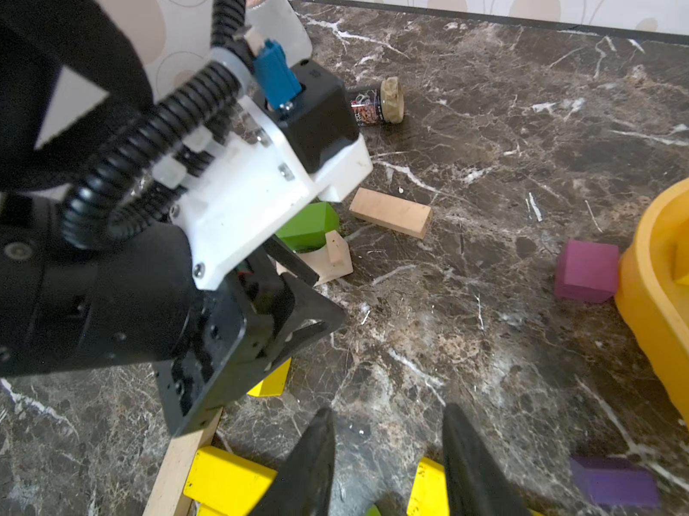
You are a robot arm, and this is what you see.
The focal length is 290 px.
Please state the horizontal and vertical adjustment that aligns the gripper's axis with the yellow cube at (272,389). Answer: Left 9.4 centimetres; down 10.8 centimetres.
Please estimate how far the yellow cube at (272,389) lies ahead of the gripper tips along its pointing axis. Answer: Roughly 10.2 centimetres.
